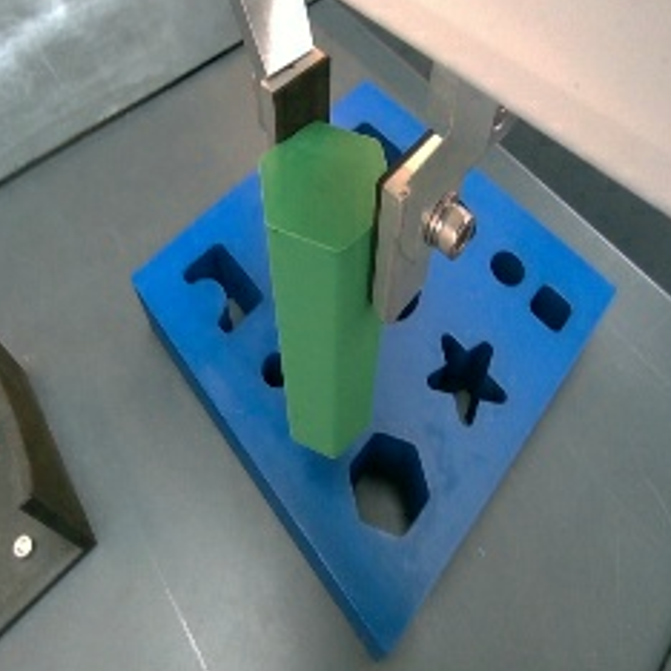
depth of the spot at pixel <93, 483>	29cm
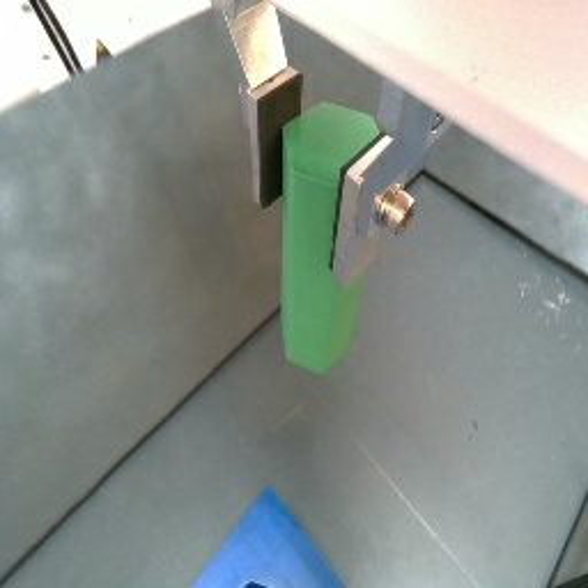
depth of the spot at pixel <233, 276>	32cm
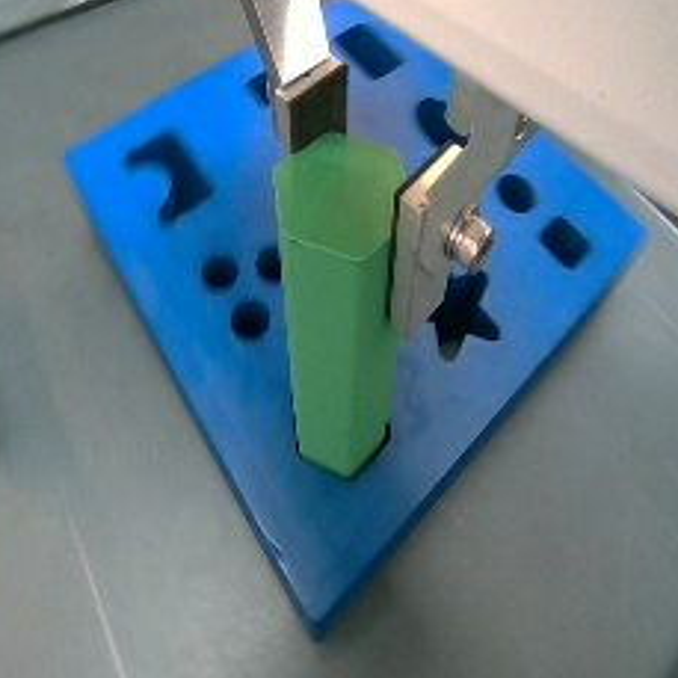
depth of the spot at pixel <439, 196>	11cm
